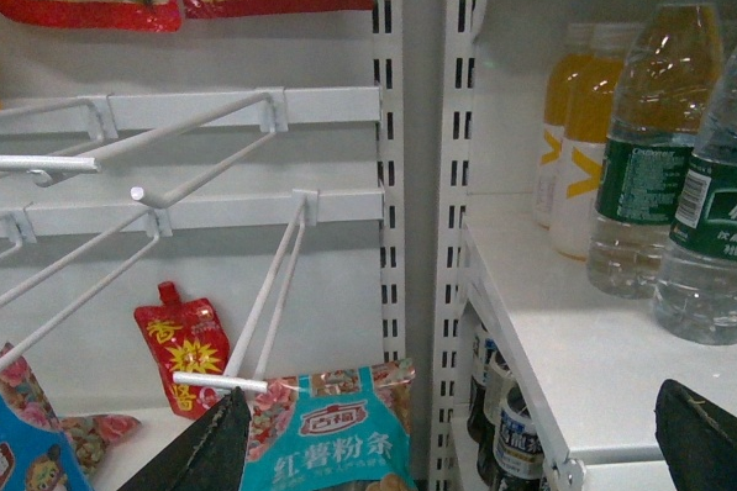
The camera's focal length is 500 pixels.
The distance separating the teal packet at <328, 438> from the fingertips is 44.7 centimeters.
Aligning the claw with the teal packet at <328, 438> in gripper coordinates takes 9.1 centimeters to the left and 31.8 centimeters down.
